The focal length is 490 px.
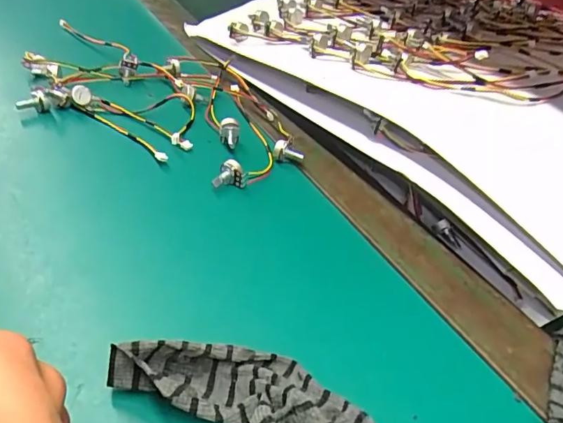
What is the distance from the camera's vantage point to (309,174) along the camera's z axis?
38.4 centimetres

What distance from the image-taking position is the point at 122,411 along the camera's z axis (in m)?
0.222

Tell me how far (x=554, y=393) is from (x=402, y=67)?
0.859ft

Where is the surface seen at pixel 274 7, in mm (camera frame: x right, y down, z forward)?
(-9, -249, 593)

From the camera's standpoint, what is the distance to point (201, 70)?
49.3 centimetres

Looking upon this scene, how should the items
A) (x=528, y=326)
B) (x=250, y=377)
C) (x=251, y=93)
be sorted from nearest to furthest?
(x=250, y=377) < (x=528, y=326) < (x=251, y=93)

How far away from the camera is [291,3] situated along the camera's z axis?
0.526m

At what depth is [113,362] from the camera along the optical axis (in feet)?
0.698

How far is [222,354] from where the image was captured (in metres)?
0.231

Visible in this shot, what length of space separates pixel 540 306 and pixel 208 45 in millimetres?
413

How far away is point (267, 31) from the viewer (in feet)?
1.650

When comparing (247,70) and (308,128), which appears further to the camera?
(247,70)

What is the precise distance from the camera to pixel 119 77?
468mm

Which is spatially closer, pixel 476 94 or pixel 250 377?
pixel 250 377

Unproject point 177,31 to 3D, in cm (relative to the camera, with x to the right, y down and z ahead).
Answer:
(-12.6, -21.7, 58.8)

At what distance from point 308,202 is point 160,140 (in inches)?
5.43

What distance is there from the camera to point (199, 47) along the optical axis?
1.811ft

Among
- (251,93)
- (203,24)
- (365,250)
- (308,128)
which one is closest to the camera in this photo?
(365,250)

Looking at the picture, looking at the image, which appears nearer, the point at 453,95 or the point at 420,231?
the point at 420,231

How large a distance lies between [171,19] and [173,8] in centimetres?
6.6

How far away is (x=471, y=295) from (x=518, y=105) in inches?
6.33

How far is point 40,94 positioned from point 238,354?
290mm

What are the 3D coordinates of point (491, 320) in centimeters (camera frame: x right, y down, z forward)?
(12.4, 6.5, 28.8)
